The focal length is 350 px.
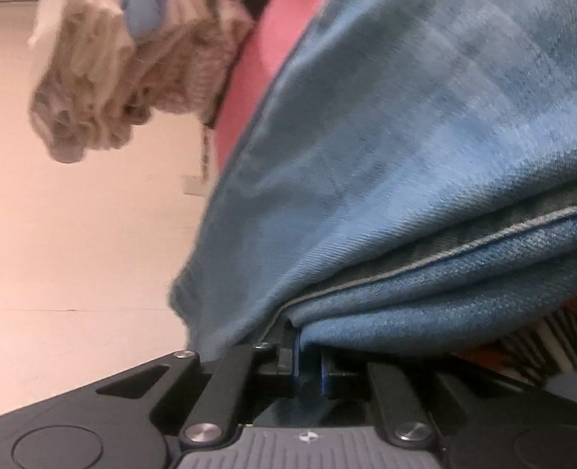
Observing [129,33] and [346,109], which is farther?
[129,33]

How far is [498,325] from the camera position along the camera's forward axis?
7.1 centimetres

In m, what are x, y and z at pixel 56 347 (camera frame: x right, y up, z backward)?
(-0.692, -0.326, -0.870)

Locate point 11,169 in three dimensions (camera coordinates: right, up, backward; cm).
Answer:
(-96.6, 22.7, -96.2)

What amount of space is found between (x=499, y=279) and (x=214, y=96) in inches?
15.26

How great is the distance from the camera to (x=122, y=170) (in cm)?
116.5

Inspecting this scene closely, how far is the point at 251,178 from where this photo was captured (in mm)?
227

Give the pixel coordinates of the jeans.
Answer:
(456, 154)

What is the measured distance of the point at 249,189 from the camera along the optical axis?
0.23 metres

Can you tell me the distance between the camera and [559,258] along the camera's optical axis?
6.3cm

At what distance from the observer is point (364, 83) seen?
0.457 feet

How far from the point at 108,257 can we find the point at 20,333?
1.266 feet

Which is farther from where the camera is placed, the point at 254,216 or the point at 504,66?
the point at 254,216

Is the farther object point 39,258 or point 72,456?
point 39,258

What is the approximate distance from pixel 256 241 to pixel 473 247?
16.5 cm

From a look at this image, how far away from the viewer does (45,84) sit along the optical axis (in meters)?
0.26

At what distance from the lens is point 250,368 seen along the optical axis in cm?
8.1

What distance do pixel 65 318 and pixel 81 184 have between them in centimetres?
45.5
